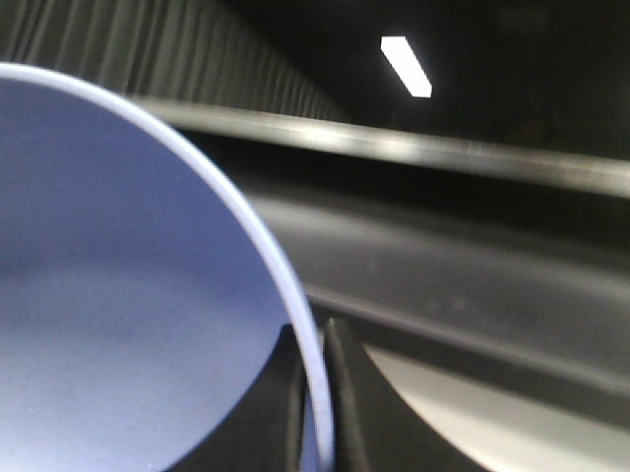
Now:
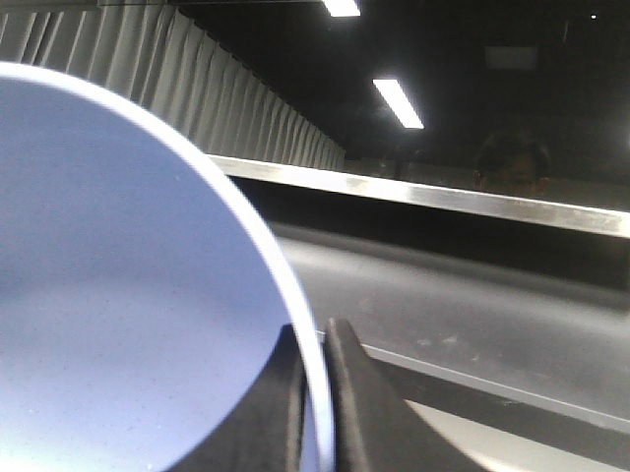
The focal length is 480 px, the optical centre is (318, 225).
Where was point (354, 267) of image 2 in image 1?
[361, 231]
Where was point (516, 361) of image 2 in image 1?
[526, 325]
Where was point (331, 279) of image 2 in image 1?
[337, 242]
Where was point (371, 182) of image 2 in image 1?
[379, 143]
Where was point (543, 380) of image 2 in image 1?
[554, 344]
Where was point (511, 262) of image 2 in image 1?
[523, 225]
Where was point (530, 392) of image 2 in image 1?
[539, 357]
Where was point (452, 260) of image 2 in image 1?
[462, 223]
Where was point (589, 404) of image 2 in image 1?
[600, 369]
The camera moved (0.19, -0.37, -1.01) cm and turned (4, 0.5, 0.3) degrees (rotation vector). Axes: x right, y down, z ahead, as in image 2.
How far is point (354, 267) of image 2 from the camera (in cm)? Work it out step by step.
Match in image 1: (361, 231)
Lens distortion: small
Corrected for the turn = (361, 231) rotated by (-4, -0.5, -0.3) degrees = (357, 264)
Parallax in x = 357 - 354 = 3 px, too small to triangulate
Depth ≈ 38.5 cm
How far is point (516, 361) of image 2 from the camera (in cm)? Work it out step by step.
Match in image 1: (526, 325)
Lens distortion: small
Corrected for the turn = (526, 325) rotated by (-4, -0.5, -0.3) degrees = (525, 359)
Parallax in x = 525 - 516 = 9 px, too small to triangulate
Depth ≈ 31.4 cm
